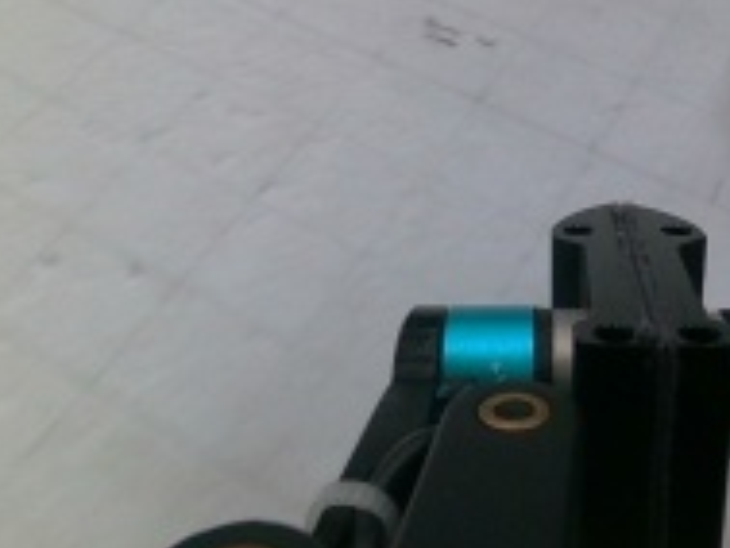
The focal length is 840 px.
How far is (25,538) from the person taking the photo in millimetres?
129

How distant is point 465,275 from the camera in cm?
14.0

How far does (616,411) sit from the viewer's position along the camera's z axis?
7.0 cm

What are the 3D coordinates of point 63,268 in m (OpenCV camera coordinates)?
(-0.048, -0.001, 0.152)

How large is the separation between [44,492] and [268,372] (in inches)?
1.35

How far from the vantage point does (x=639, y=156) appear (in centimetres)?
14.8

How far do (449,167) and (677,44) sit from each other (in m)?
0.056

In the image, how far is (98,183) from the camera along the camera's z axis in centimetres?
16.0

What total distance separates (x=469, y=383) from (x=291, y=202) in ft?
0.275

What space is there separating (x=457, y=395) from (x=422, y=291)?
0.071m

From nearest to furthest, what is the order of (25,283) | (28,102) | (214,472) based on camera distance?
(214,472)
(25,283)
(28,102)

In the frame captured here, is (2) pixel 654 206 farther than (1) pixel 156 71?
No

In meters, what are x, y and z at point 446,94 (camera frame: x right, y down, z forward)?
(0.016, -0.035, 0.161)

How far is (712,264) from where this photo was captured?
0.441 ft

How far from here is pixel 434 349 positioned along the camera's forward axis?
76 mm

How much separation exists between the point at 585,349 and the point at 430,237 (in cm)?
7.7

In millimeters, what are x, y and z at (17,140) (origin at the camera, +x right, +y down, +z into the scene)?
(-61, -25, 167)

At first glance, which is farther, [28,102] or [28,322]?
[28,102]

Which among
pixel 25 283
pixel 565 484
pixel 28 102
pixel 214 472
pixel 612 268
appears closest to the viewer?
pixel 565 484

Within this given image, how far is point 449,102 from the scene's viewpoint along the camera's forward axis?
160 mm

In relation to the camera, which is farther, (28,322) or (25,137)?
(25,137)

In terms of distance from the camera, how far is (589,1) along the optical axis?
0.169 m

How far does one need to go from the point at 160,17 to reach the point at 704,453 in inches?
5.85
